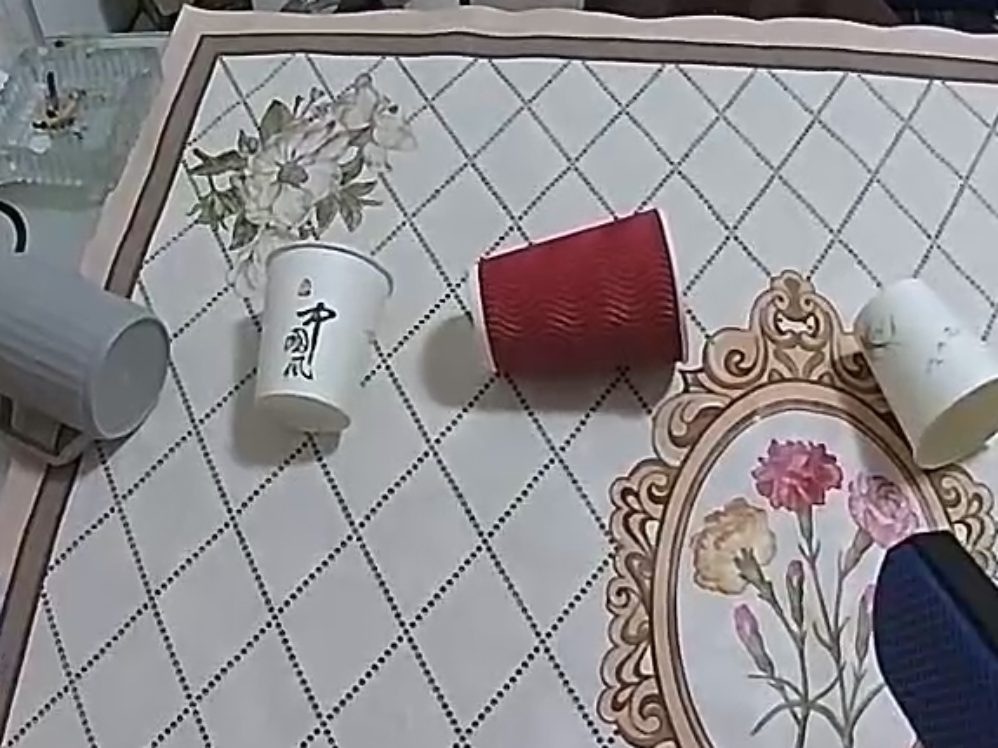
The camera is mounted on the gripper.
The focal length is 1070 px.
Q: Does dragging the grey mug leftward take it away from the middle of the image?
A: yes
Q: If someone pokes the right side of the white cup near 939,369 from the camera's perspective, does it slide closer or farther with respect to the grey mug?
A: closer
Q: If the image were flipped so that left becomes right, which side of the red ribbed cup near 579,296 would the white cup near 939,369 be on, right or left?
A: left
